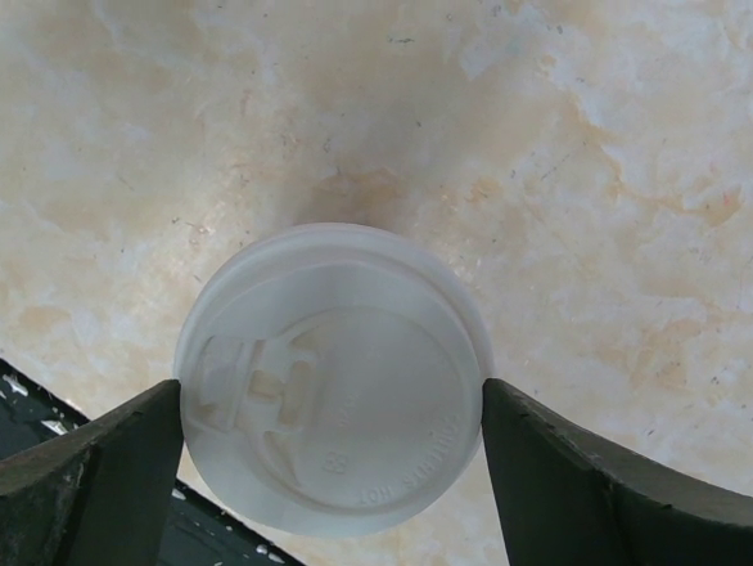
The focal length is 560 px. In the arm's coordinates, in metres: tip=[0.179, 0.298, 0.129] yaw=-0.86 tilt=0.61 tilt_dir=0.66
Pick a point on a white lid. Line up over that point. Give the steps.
White lid: at (333, 367)
Where the gripper would land: (332, 389)
Gap right in the image ~ 0.001 m
Gap up in the image ~ 0.009 m
Image right, in the arm's axes = (cos(yaw), sin(yaw)) = (cos(-0.86), sin(-0.86)) = (0.652, -0.758)
Image up, in the arm's axes = (-sin(yaw), cos(yaw)) = (0.758, 0.652)
Move = gap right * image right + gap up * image up = 0.001 * (0.652, -0.758) + 0.009 * (0.758, 0.652) = (0.007, 0.005) m
Target = tip + move = (0.179, 0.298) + (0.007, 0.005) = (0.186, 0.303) m
Length of the move = sqrt(0.007**2 + 0.005**2) = 0.009 m
Lined up already (within 0.02 m)? 0.009 < 0.02, so yes
